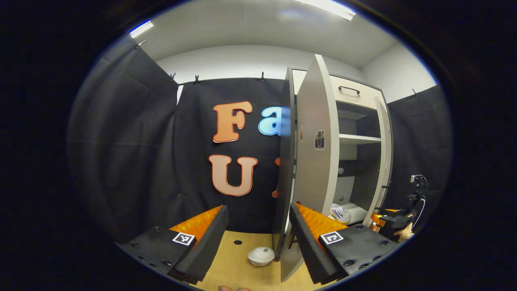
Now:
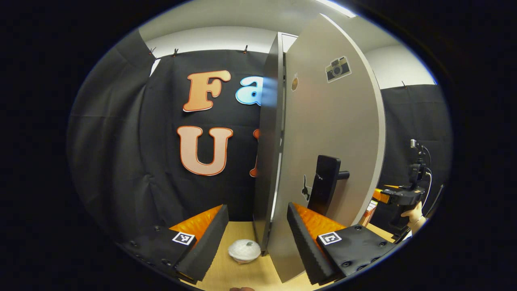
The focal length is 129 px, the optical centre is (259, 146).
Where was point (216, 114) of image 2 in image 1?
[242, 145]
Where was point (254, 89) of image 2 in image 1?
[274, 120]
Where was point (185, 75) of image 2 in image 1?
[210, 105]
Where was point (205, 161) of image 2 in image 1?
[233, 184]
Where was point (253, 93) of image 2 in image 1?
[274, 124]
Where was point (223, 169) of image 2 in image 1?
[249, 191]
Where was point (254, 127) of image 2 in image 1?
[275, 156]
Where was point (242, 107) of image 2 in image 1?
[265, 138]
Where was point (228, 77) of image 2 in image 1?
[249, 109]
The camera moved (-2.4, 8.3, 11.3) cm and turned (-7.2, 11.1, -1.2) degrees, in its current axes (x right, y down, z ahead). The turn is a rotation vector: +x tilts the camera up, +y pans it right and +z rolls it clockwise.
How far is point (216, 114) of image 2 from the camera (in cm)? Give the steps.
In image 1: (242, 145)
Lens distortion: too large to triangulate
Depth ≈ 66.8 cm
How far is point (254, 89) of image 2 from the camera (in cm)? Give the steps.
In image 1: (274, 120)
Lens distortion: too large to triangulate
Depth ≈ 70.1 cm
